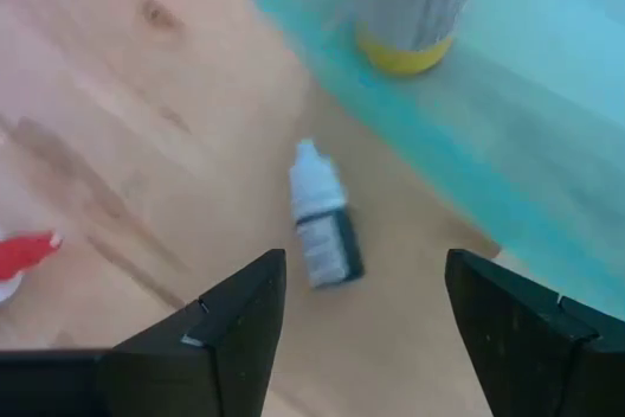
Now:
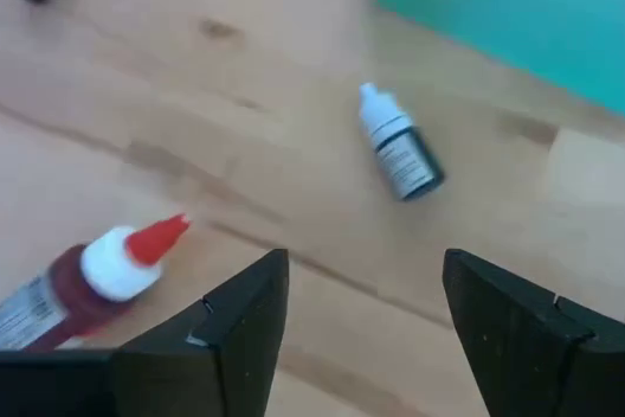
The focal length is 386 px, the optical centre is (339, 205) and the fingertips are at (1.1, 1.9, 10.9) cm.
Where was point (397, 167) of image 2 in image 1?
[314, 251]
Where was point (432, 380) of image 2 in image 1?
out of view
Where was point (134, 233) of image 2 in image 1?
out of view
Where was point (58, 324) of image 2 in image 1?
out of view
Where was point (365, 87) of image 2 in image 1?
[304, 145]
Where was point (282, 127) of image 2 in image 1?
[204, 157]
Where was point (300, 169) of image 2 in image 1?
[210, 211]
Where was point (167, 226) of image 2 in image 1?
[29, 244]
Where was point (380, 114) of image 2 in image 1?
[312, 181]
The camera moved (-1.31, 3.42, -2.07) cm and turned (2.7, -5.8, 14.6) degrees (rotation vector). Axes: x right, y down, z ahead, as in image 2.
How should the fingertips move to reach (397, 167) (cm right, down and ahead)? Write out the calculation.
In image 1: (314, 251)
Lens distortion: small
Without the rotation = (314, 251) rotated by (-2.7, 5.8, -14.6) degrees = (367, 269)
Disparity in y = 269 − 167 = 102 px
Pixels from centre = 269 − 205 = 64 px
Depth = (focal length × move down − pixels from centre × move ahead) / disparity = (386 × 3.42 − 64 × (-2.07)) / 102 = (1320.12 − (-132.48)) / 102 = 1452.6 / 102 = 14.2 cm
Right of the camera = (x − centre x) × depth / focal length = (397 − 339) × 14.2 / 386 = 2.1 cm
Down from the camera = (y − centre y) × depth / focal length = (167 − 205) × 14.2 / 386 = -1.4 cm
From the fingertips = (right, down, depth) − fingertips = (2.1, -1.4, 14.2) − (1.1, 1.9, 10.9) = (1.0, -3.3, 3.3) cm
Between the fingers? no
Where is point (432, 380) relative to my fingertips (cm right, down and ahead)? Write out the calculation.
In image 1: out of view, so can't triangulate
Depth by eye ≈ 14.9 cm
Right of the camera = (x − centre x) × depth / focal length = (432 − 339) × 14.9 / 386 = 3.6 cm
Down from the camera = (y − centre y) × depth / focal length = (380 − 205) × 14.9 / 386 = 6.8 cm
From the fingertips = (right, down, depth) − fingertips = (3.6, 6.8, 14.9) − (1.1, 1.9, 10.9) = (2.5, 4.9, 4.0) cm
Between the fingers? no
